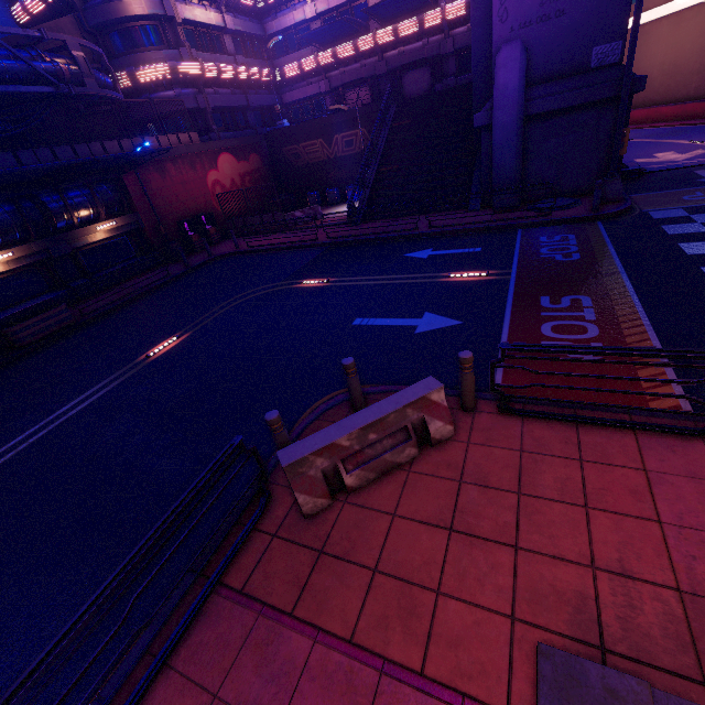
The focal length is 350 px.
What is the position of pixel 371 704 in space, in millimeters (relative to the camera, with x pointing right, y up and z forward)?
(165, -3013, 3018)

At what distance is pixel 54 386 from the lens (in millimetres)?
10281

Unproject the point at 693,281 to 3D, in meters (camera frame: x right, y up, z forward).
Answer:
(7.81, 1.63, 8.07)

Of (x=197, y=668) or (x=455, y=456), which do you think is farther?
(x=455, y=456)

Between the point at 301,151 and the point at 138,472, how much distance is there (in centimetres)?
2900

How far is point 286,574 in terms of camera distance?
4098 mm

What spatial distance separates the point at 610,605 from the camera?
326 cm

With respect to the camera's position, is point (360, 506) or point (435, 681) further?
point (360, 506)

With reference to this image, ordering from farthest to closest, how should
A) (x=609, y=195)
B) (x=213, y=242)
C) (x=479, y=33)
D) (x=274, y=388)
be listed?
(x=213, y=242), (x=479, y=33), (x=609, y=195), (x=274, y=388)

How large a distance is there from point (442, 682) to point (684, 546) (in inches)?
108

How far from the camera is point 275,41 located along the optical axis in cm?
2716

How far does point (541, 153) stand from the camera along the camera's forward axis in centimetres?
1553

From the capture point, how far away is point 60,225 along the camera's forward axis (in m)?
17.4

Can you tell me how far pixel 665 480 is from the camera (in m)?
4.13

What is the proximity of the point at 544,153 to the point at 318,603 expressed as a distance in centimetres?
1858

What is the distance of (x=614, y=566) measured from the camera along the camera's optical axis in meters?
3.51

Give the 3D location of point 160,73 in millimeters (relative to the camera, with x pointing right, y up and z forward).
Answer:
(-11826, 17181, 21688)

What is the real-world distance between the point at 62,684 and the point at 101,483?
3167 millimetres

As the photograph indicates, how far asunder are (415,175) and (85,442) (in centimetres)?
2008

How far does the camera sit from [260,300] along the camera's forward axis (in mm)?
13016

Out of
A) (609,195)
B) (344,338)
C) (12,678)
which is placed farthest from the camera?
(609,195)

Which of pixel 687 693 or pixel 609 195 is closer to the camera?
pixel 687 693

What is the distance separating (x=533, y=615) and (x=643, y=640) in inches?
33.2
